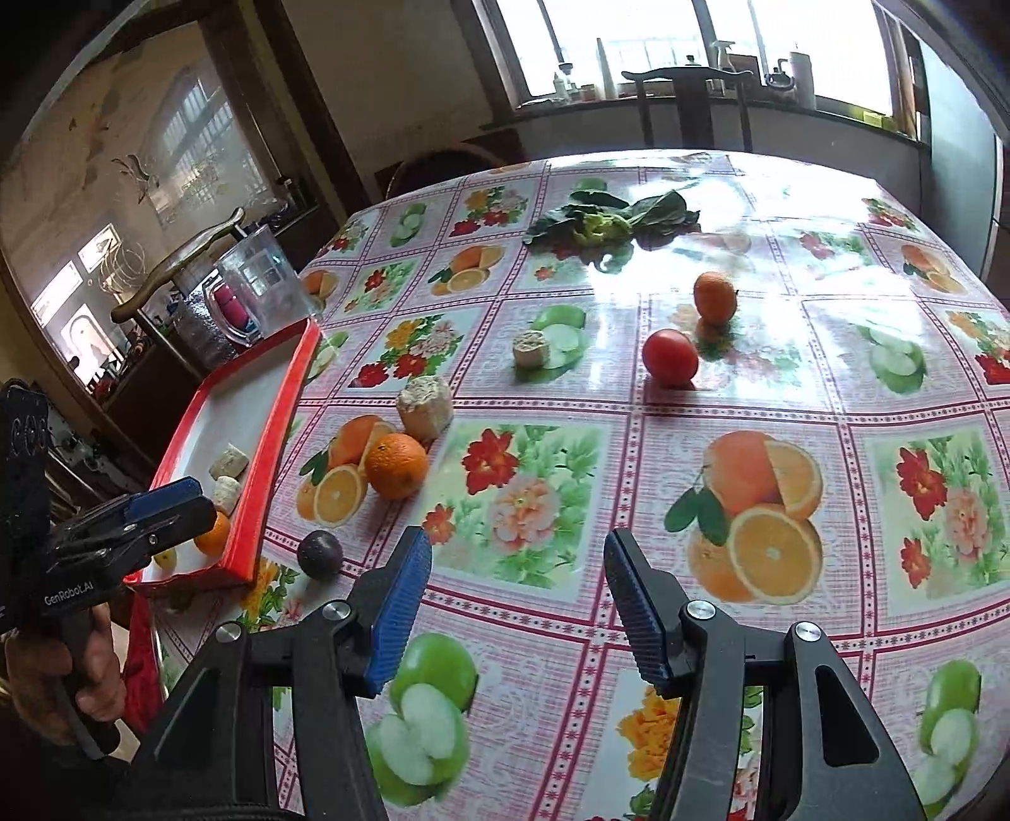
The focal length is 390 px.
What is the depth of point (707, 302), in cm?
22.1
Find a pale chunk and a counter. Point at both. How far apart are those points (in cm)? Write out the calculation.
Pale chunk: pixel (427, 407), depth ≈ 22.2 cm
Counter: pixel (632, 403), depth ≈ 21.3 cm
Gap across the image ≈ 11.7 cm
Depth gap = 22.2 - 21.3 = 0.9 cm
Distance = sqrt(gap across the image^2 + depth gap^2) = sqrt(11.7^2 + 0.9^2) = 11.7 cm
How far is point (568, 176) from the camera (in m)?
0.409
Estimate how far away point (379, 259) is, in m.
0.461
